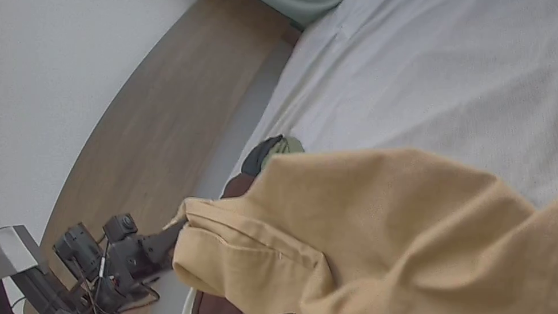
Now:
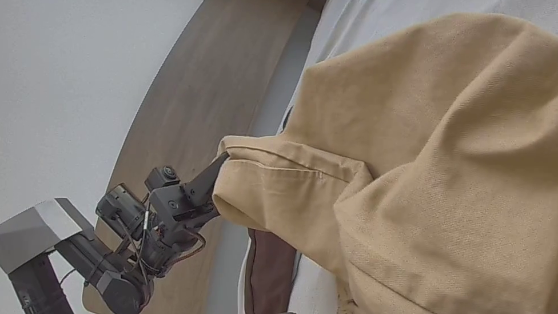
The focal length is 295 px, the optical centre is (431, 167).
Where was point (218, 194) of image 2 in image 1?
[178, 261]
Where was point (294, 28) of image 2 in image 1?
[264, 61]
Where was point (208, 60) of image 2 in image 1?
[174, 81]
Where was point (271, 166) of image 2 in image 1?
[233, 244]
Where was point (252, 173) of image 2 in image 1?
[214, 244]
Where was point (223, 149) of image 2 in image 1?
[183, 212]
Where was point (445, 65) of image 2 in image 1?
[400, 198]
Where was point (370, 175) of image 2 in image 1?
[329, 269]
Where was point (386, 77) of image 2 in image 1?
[348, 189]
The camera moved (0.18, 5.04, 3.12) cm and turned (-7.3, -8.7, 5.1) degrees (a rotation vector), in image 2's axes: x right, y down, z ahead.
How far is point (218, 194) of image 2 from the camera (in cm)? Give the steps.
Same point in image 1: (178, 261)
Lens distortion: too large to triangulate
Estimated depth ≈ 24.8 cm
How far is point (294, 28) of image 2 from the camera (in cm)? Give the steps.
Same point in image 1: (264, 61)
Lens distortion: too large to triangulate
Estimated depth ≈ 111.8 cm
